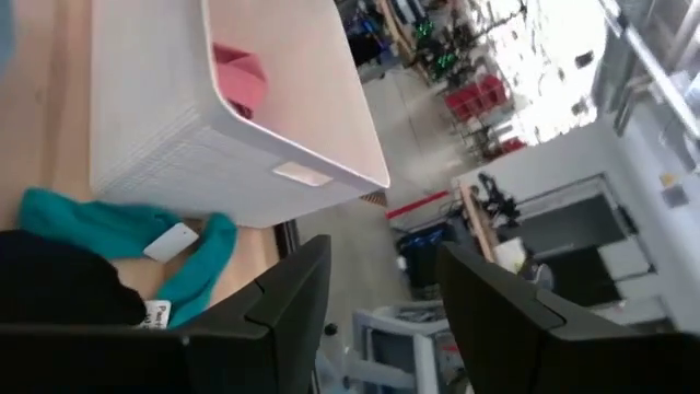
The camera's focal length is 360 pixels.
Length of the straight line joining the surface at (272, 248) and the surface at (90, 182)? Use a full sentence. The distance separating the surface at (272, 248) and the surface at (90, 182) is roughly 26.8 cm.
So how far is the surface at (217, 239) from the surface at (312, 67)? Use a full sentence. The straight-line distance between the surface at (217, 239) and the surface at (312, 67) is 32.8 cm.
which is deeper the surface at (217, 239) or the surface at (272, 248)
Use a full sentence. Of the surface at (217, 239) and the surface at (272, 248), the one sitting further away is the surface at (272, 248).
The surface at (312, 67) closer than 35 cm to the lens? No.
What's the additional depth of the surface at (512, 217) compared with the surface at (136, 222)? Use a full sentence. Measured from the camera, the surface at (512, 217) sits behind the surface at (136, 222) by 283.5 cm.
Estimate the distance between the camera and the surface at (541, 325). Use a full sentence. The surface at (541, 325) is at a depth of 6.1 cm.
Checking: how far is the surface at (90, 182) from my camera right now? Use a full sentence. The surface at (90, 182) sits 36.3 cm from the camera.
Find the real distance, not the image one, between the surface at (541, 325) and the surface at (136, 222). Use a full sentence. The vector from the surface at (541, 325) to the surface at (136, 222) has a length of 40.5 cm.
